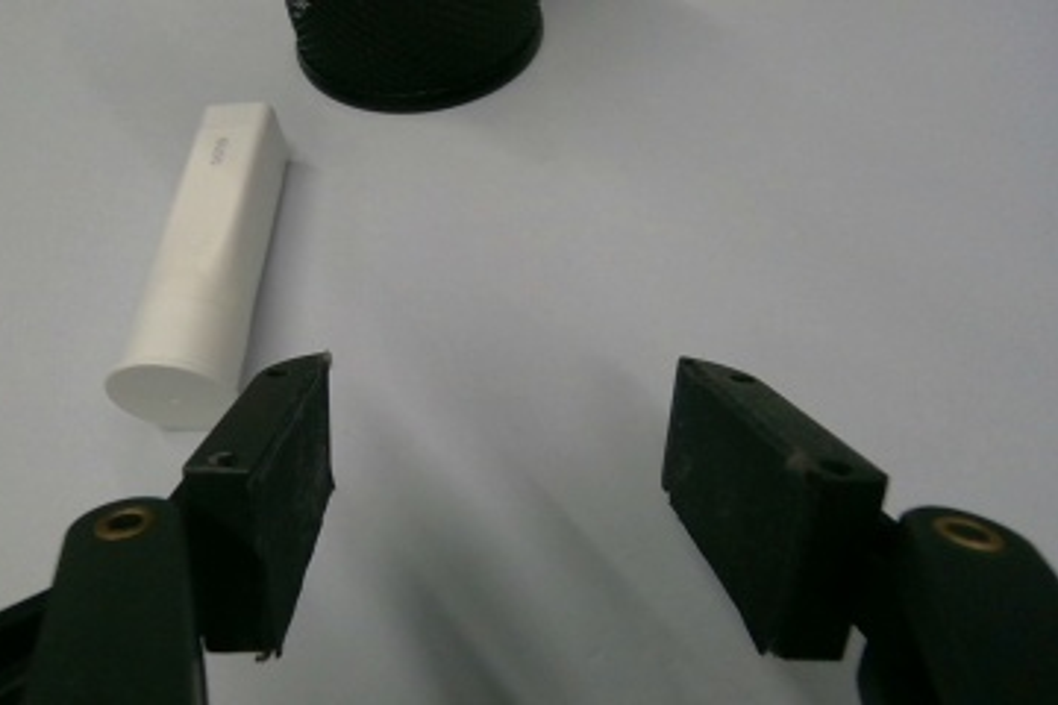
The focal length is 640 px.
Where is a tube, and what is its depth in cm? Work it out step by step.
Location: (207, 262)
Opposite edges: (161, 247), (260, 283)
Size in pixels = √((260 - 161)² + (283 - 247)²) = 105 px
Physical size ≈ 2.3 cm
Depth = focal length · physical size / size in pixels = 640 · 2.3 / 105 = 14.0 cm
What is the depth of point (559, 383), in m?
0.142
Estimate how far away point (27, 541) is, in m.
0.133
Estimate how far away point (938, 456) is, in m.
0.127
